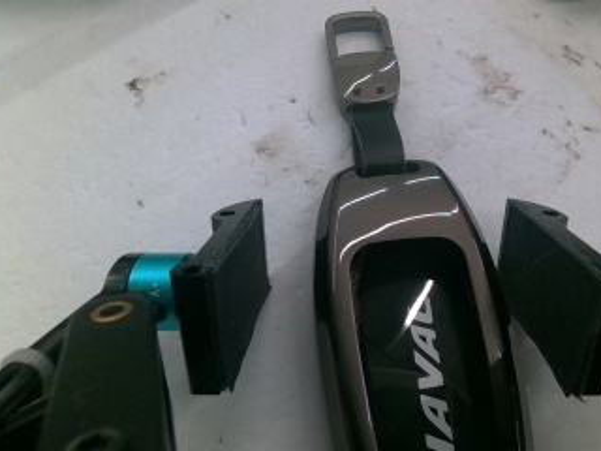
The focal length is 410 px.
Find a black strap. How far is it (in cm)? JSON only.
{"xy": [378, 155], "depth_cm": 9.9}
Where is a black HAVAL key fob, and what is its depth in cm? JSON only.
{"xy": [412, 316], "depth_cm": 8.1}
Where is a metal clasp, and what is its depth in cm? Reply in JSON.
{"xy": [365, 70], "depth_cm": 12.5}
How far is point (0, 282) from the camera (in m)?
0.106
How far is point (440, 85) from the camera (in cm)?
13.2
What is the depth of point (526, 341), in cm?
9.1
